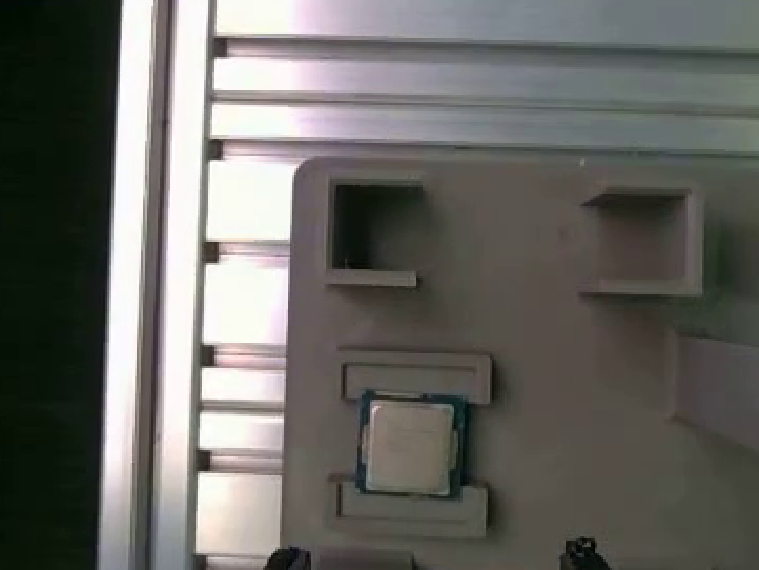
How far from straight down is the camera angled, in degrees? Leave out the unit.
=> 2
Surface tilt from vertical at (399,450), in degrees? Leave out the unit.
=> 88
